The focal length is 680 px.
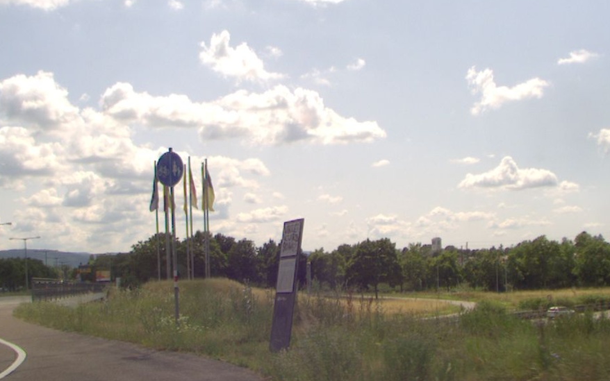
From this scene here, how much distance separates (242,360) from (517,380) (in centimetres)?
378

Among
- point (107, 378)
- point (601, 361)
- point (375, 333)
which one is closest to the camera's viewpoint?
point (601, 361)

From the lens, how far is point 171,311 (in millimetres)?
15459

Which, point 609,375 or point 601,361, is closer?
point 609,375

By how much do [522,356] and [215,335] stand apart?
5.58 m

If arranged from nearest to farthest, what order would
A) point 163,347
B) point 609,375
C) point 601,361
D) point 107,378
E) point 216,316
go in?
point 609,375
point 601,361
point 107,378
point 163,347
point 216,316

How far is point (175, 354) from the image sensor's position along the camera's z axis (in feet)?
34.1

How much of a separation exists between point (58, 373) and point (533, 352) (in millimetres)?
6136

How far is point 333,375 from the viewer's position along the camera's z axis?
21.5ft

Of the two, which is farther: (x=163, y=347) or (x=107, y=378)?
(x=163, y=347)

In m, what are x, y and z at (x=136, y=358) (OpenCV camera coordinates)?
(-2.61, 2.49, 10.27)

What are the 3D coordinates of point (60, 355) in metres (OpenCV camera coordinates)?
(-3.98, 2.58, 10.80)

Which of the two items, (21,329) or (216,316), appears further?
(21,329)

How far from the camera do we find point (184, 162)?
11.7 meters

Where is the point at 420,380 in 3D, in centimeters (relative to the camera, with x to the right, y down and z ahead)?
(111, 176, 645)

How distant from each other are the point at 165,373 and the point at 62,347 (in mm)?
3811

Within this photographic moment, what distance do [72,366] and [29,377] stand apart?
2.62 feet

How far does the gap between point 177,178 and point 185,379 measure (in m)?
4.56

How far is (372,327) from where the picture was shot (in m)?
11.2

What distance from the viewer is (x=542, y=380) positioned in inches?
276

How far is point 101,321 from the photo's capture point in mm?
15229

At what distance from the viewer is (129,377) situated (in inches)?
335

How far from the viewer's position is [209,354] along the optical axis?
10351mm
